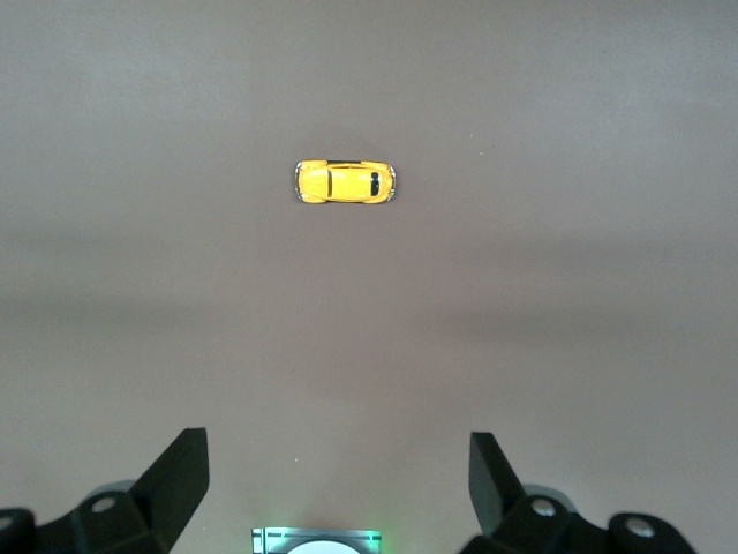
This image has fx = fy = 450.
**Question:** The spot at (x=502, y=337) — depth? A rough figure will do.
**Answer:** 58 centimetres.

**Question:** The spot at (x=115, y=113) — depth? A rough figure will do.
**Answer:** 49 centimetres.

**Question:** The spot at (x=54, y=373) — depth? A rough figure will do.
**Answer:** 59 centimetres.

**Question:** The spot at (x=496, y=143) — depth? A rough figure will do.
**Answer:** 51 centimetres.

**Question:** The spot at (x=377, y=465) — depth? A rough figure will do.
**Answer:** 64 centimetres.

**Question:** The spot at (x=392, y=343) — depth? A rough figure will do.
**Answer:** 58 centimetres.

